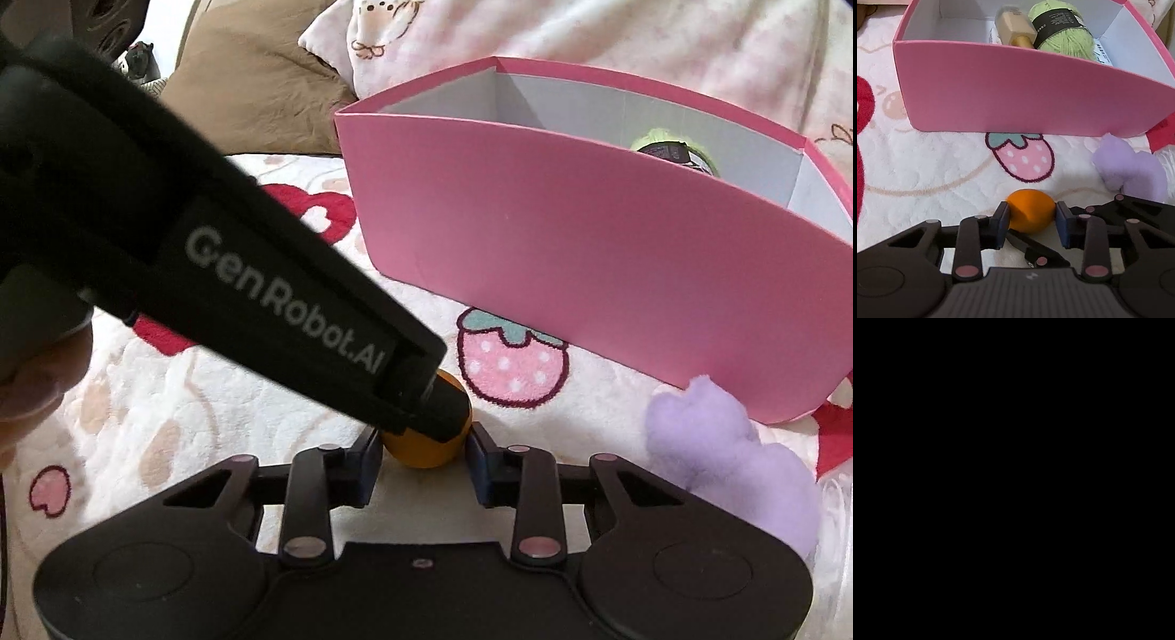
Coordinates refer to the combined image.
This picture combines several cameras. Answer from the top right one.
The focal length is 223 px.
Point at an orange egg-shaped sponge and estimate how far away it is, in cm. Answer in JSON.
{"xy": [1030, 213], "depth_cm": 15.5}
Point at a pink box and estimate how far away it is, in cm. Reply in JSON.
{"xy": [1028, 102], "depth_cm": 18.4}
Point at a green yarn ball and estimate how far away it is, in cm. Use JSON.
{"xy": [1063, 32], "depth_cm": 23.0}
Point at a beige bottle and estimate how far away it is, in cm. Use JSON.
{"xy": [1015, 30], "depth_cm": 22.3}
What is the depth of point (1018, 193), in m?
0.164
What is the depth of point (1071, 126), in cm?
23.3
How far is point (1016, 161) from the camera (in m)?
0.218
